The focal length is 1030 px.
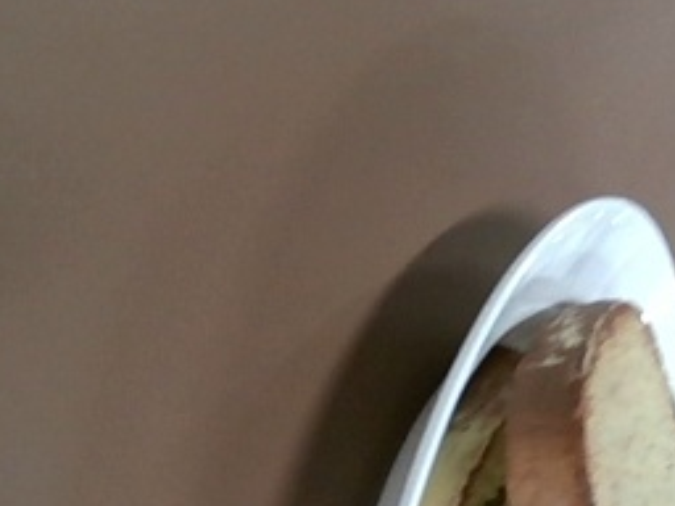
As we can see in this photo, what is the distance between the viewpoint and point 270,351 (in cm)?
20.1

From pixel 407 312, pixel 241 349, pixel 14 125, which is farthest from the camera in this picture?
pixel 407 312

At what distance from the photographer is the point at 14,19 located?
0.476 ft

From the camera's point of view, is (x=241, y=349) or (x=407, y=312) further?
(x=407, y=312)

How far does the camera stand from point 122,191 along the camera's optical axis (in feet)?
0.540

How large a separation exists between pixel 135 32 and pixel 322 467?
0.103 metres

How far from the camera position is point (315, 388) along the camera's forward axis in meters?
0.216

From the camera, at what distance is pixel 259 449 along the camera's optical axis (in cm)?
20.0

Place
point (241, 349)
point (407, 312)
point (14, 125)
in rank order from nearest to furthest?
point (14, 125) < point (241, 349) < point (407, 312)

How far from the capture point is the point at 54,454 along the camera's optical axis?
0.513 ft

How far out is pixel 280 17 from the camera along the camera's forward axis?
7.65 inches

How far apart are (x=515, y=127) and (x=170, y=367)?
148 mm

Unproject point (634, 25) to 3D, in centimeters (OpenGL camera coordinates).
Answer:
(10.6, 8.1, -36.7)

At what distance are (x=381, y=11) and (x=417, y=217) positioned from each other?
0.050 metres

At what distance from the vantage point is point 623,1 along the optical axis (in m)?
0.353

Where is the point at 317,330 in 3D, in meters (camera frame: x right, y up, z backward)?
(-0.004, -0.017, -0.214)

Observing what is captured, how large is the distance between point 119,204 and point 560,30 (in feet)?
0.612

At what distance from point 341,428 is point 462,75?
95 mm

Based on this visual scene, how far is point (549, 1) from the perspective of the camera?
0.299 metres

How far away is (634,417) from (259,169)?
0.399 ft

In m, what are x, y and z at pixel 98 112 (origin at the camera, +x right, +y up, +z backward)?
(-0.036, 0.021, -0.159)
